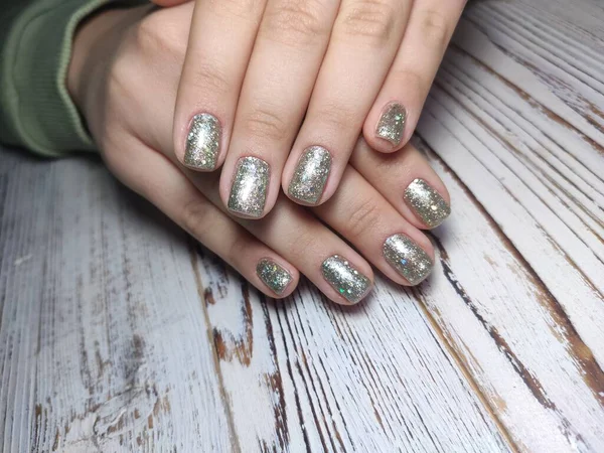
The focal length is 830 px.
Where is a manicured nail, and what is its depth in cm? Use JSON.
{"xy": [250, 186], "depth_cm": 18.5}
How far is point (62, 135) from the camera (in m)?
0.266
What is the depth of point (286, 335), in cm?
19.5
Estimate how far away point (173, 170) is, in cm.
21.6
